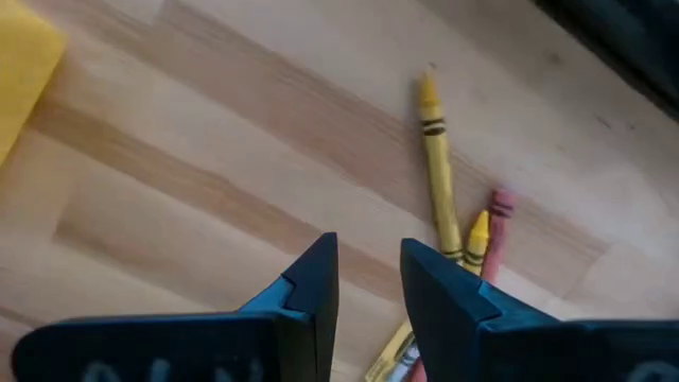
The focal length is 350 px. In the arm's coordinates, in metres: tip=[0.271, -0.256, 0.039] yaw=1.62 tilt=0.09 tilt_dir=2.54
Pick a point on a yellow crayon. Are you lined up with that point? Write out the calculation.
Yellow crayon: pixel (432, 120)
Spot straight below the gripper: (363, 203)
Offset right in the image ≈ 0.028 m
Offset up in the image ≈ 0.036 m
Image right, in the arm's axes = (cos(yaw), sin(yaw)) = (cos(1.62), sin(1.62)) = (-0.049, 0.999)
Image up, in the arm's axes = (-sin(yaw), cos(yaw)) = (-0.999, -0.049)
Move = offset right * image right + offset up * image up = 0.028 * (-0.049, 0.999) + 0.036 * (-0.999, -0.049) = (-0.037, 0.026) m
New position = tip + move = (0.271, -0.256) + (-0.037, 0.026) = (0.234, -0.230) m
Length of the move = sqrt((-0.037)^2 + 0.026^2) = 0.045 m
Lined up (within 0.02 m)? 0.045 >= 0.02, so no
